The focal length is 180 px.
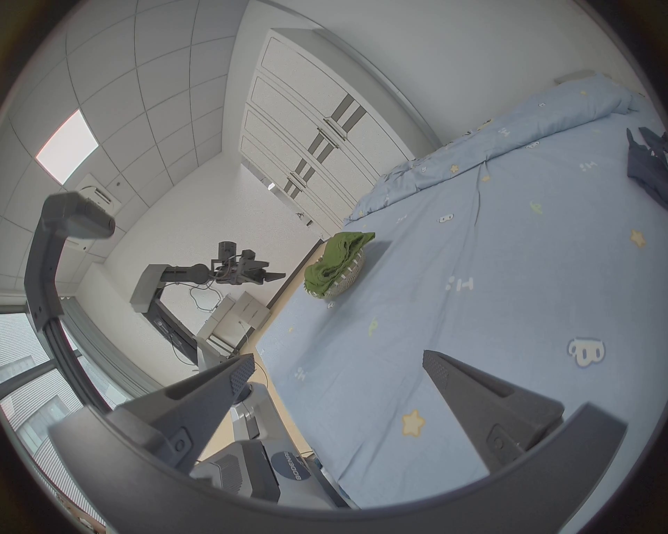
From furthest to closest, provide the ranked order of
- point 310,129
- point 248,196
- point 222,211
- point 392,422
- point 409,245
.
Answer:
point 248,196 → point 222,211 → point 310,129 → point 409,245 → point 392,422

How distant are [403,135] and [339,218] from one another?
116.1 centimetres

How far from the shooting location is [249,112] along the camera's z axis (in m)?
1.362

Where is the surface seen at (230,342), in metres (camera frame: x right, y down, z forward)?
(-1.708, 1.250, 2.614)

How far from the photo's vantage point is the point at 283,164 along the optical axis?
1.806 meters

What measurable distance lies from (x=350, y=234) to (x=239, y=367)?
0.568m

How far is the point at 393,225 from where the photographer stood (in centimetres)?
66.5

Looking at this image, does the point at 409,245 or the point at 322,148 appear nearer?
the point at 409,245

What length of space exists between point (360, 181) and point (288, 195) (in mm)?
1109

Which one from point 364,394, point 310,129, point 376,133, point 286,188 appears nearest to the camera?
point 364,394

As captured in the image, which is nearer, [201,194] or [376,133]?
[376,133]

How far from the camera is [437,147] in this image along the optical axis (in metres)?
1.275

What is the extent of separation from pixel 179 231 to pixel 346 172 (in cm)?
308.5

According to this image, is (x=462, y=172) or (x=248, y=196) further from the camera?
(x=248, y=196)

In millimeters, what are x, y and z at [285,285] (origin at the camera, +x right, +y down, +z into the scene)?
(-914, 343, 3366)

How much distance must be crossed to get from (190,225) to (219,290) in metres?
1.319

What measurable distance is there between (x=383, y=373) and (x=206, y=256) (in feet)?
11.304

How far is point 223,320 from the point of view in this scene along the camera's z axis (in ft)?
8.499

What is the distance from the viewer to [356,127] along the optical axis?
3.602ft

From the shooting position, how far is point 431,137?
48.27 inches

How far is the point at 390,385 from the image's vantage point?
25.1 cm

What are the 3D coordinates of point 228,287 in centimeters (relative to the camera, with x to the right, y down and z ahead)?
(-182.6, 34.9, 286.0)

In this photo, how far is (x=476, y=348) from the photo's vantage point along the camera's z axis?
0.632 ft
